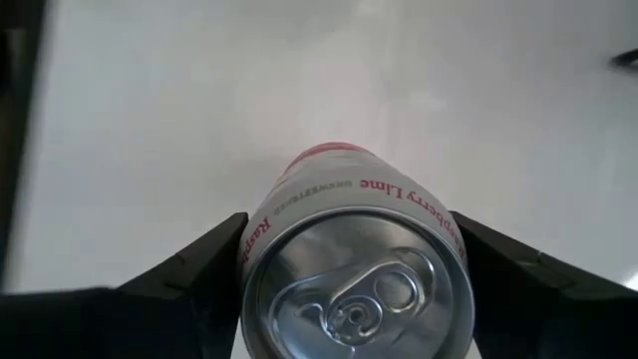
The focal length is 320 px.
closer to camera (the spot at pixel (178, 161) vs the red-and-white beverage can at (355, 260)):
The red-and-white beverage can at (355, 260).
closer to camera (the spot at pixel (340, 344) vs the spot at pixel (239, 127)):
The spot at pixel (340, 344).
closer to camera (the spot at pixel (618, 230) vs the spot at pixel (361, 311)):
The spot at pixel (361, 311).
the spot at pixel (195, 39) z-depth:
26.5 cm.
